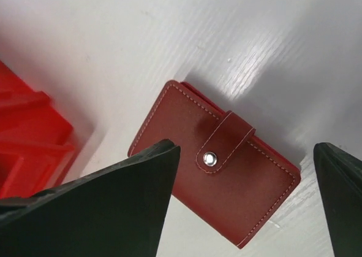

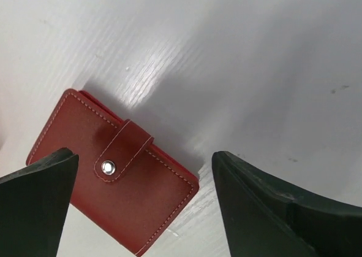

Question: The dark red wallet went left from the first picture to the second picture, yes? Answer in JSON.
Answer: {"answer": "yes"}

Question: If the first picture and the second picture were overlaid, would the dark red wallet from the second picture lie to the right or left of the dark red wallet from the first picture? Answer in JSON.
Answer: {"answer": "left"}

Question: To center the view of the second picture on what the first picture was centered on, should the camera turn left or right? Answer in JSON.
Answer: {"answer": "left"}

